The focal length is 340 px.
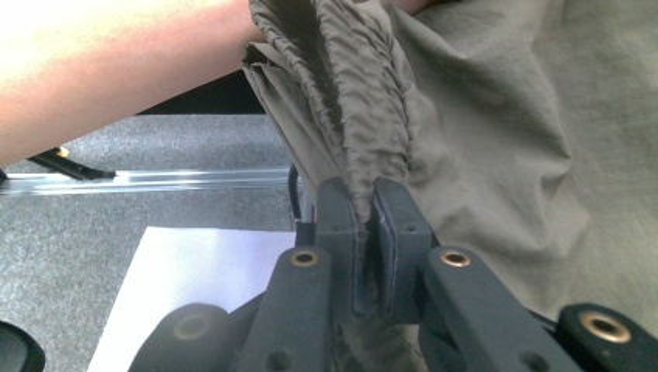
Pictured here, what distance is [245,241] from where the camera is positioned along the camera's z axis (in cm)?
23.9

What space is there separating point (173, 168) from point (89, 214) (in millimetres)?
289

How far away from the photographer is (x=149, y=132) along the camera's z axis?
131.3 cm

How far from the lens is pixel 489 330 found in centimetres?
5.1

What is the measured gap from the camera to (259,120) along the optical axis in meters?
1.359

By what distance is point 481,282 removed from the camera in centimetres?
6.3

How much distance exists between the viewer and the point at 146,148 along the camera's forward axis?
125.3cm

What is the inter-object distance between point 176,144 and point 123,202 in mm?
290

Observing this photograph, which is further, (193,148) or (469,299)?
(193,148)

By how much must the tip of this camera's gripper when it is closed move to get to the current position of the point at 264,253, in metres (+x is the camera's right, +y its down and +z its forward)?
(-0.053, 0.041, 0.122)

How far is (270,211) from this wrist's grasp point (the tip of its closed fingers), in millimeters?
993

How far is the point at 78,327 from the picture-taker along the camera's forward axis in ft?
2.751

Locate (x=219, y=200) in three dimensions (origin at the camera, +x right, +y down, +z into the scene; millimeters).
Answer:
(-356, 50, 1105)

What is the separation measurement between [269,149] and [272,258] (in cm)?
105.5

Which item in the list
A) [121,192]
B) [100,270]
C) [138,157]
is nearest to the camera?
[100,270]

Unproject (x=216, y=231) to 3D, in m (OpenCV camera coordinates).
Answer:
(-0.081, 0.033, 0.243)

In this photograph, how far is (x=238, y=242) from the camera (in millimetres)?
239

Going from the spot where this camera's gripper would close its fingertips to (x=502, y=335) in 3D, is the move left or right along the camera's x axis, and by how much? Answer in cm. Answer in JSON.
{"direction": "right", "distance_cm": 1.7}

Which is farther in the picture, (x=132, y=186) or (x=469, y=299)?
(x=132, y=186)

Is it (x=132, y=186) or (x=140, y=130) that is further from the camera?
(x=140, y=130)

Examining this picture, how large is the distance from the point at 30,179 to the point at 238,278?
1.316m

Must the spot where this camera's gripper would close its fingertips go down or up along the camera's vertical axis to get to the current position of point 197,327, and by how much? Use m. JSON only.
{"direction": "down", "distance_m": 0.017}

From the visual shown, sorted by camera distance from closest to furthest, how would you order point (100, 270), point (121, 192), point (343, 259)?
point (343, 259), point (100, 270), point (121, 192)

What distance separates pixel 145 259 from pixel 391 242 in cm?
20.4

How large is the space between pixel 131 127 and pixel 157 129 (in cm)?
10.9

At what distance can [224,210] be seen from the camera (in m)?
1.082

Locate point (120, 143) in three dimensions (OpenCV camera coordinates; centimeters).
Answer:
(-78.5, -15.9, 126.6)
